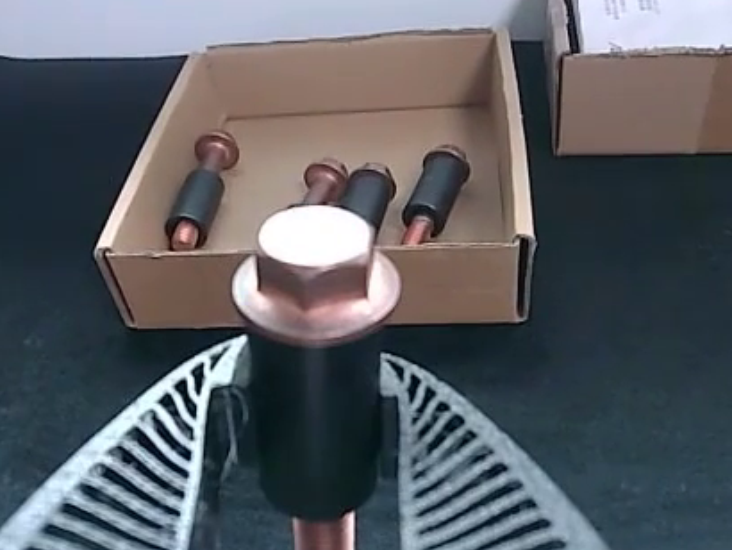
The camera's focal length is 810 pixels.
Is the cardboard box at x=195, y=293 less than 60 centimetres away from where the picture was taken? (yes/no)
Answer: Yes
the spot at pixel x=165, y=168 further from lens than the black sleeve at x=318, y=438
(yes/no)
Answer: Yes
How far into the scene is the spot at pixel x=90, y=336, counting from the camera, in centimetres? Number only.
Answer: 31.6
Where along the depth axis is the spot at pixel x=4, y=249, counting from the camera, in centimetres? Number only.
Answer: 36.2
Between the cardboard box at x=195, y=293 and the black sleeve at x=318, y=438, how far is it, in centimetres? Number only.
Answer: 17.8
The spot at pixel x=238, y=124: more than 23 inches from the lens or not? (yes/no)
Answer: No
